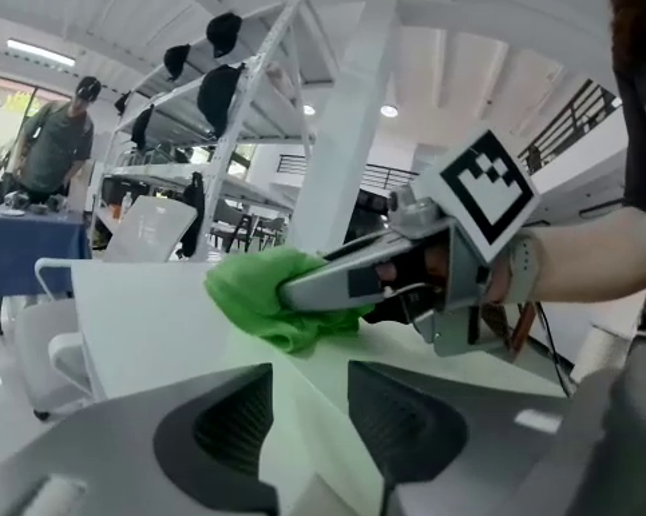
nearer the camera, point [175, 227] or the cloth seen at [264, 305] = cloth seen at [264, 305]
